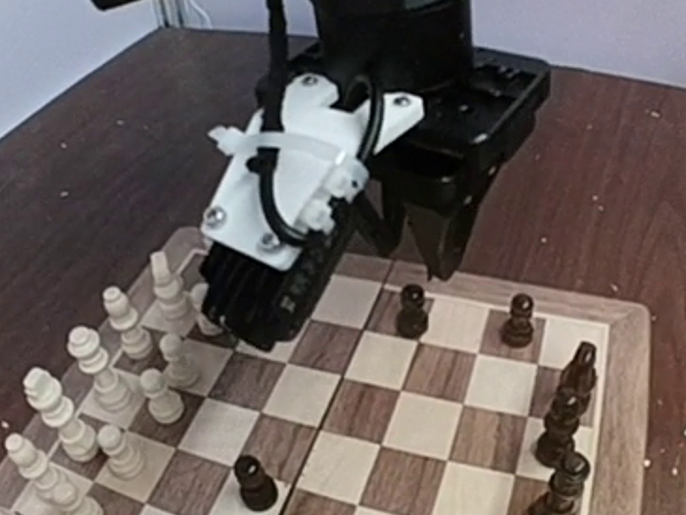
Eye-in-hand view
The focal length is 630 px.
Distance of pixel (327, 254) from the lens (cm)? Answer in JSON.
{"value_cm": 20.2}
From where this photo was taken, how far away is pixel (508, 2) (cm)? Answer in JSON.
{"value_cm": 61.4}
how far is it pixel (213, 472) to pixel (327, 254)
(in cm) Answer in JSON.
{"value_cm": 12.6}
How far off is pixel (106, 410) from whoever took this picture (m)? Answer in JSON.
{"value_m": 0.293}
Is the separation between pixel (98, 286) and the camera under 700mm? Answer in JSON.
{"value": true}
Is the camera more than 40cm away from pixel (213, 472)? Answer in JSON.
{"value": false}
